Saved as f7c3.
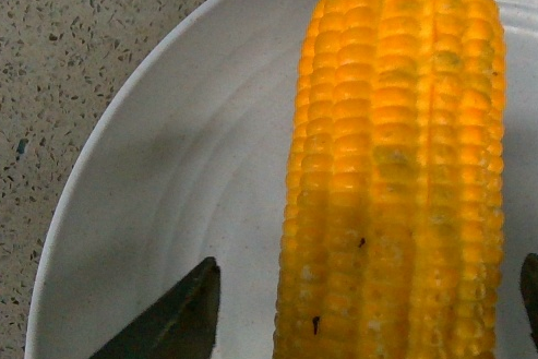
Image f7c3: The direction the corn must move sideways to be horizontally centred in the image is left.
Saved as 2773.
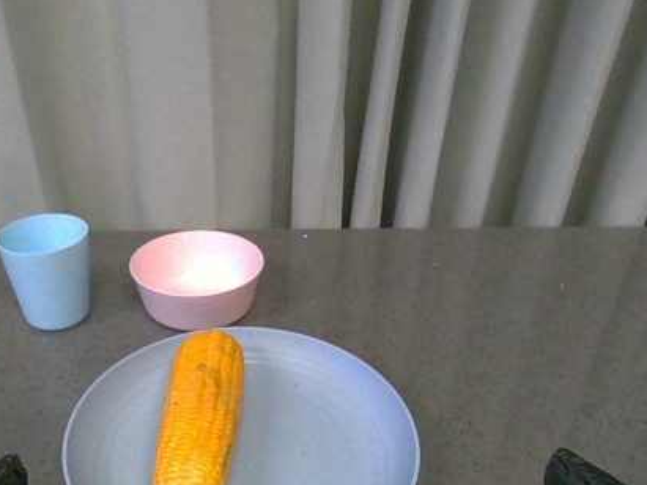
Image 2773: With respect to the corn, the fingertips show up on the right side of the frame.
